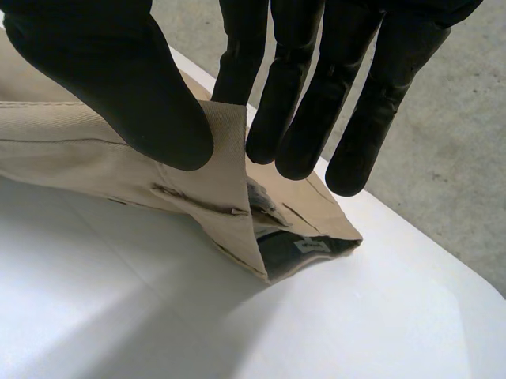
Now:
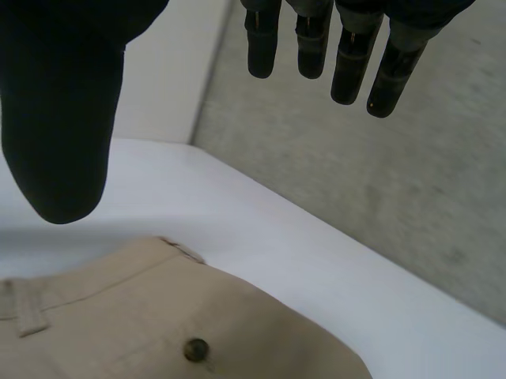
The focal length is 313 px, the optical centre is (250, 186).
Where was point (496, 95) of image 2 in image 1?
out of view
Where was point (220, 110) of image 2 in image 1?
out of view
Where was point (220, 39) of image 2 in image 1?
out of view
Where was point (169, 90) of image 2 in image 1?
out of view
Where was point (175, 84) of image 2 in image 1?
out of view
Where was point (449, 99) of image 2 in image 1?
out of view
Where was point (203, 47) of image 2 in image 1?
out of view
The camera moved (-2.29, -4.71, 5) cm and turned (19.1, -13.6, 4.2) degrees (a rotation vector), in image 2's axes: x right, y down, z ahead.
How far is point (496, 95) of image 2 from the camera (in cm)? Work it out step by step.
Match in image 1: out of view, so can't triangulate
Depth by eye ≈ 51.0 cm
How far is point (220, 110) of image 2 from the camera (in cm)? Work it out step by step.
Match in image 1: out of view, so can't triangulate
Depth by eye ≈ 92.7 cm
